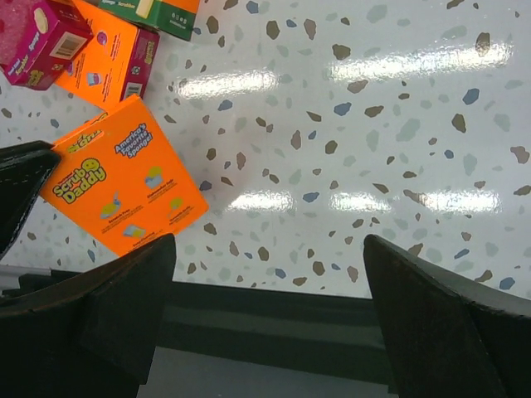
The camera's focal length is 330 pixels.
(1) Looking at the picture, would you say the magenta pack near [41, 37] is left or right of the held pack near [125, 186]?
Solution: left
(2) Picture-wise, does getting the held pack near [125, 186] to the magenta pack near [41, 37] require moving it down or up?
Solution: up
